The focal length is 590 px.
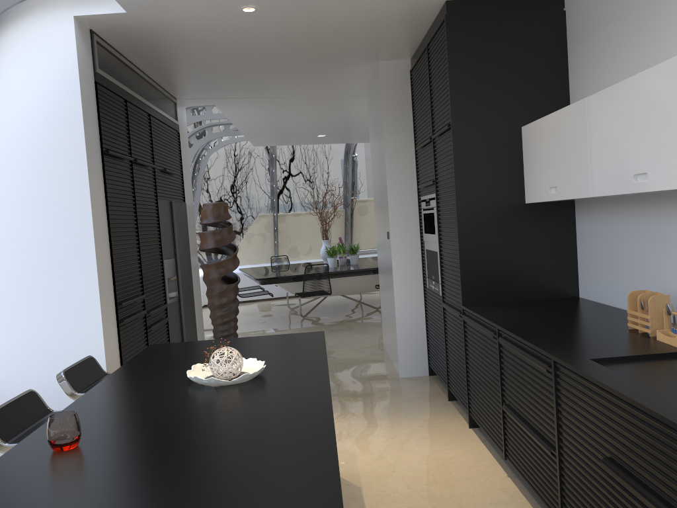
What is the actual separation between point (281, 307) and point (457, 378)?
6.66 meters

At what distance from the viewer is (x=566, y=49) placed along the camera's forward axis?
394cm

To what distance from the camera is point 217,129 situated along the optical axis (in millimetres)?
10241

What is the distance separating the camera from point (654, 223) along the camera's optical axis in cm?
308

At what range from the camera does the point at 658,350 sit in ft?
8.02

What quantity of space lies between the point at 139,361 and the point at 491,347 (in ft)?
6.36

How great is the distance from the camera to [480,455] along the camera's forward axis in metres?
3.59

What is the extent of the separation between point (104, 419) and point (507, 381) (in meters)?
2.07

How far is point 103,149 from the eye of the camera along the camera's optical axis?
4.06 meters

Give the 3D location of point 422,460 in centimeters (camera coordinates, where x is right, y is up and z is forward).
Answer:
(51, -126, 358)

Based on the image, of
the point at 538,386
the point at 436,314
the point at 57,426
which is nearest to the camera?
the point at 57,426

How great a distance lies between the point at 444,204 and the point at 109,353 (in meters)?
2.56

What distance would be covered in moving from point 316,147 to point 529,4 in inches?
314

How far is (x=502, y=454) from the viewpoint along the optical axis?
358 cm

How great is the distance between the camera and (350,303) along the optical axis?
10617 millimetres

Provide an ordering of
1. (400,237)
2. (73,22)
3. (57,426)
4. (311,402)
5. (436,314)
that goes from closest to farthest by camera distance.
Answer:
(57,426) → (311,402) → (73,22) → (436,314) → (400,237)

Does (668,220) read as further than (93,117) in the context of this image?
No

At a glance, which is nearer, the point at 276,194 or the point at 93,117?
the point at 93,117

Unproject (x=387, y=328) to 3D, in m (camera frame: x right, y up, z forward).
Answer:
(0.53, -0.79, 6.26)

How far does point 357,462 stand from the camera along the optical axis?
142 inches

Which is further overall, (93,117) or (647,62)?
(93,117)

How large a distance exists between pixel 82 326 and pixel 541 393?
2834 millimetres

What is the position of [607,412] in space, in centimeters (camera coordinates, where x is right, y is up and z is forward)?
(94, -55, 205)
